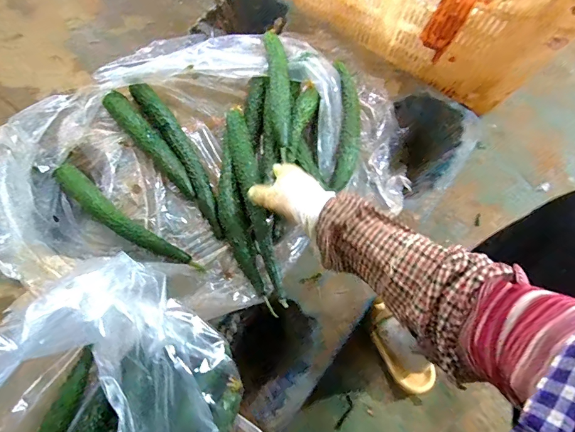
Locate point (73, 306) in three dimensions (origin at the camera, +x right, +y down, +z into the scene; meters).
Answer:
(-0.167, 0.070, 0.274)

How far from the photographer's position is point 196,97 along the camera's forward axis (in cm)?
64.9

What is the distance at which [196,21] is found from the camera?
0.724m

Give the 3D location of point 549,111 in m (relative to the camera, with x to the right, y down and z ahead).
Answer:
(0.699, -0.279, 0.939)

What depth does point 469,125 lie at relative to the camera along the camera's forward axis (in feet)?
2.214

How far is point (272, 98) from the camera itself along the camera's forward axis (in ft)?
1.892

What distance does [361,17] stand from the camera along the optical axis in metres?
0.763

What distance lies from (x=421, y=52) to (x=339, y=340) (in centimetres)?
62.2

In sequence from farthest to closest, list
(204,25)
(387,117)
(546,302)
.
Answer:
1. (204,25)
2. (387,117)
3. (546,302)

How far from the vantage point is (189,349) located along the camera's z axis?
1.221ft

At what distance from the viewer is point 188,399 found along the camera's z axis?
334 mm

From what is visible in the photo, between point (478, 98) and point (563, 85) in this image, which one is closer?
point (478, 98)

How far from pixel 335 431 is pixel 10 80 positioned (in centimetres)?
87.7

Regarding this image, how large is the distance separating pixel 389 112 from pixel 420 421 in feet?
1.864

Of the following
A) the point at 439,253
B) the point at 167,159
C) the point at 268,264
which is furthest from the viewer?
the point at 167,159

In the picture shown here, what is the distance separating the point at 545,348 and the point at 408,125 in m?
0.564

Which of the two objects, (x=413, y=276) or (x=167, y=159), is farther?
(x=167, y=159)

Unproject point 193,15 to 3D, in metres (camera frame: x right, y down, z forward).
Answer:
(-0.194, -0.412, 0.724)

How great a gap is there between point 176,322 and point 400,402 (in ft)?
1.573

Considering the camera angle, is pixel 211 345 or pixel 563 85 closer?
pixel 211 345

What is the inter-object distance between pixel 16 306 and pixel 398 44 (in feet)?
2.680

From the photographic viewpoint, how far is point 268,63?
0.633 metres

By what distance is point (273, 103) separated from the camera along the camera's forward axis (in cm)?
57.1
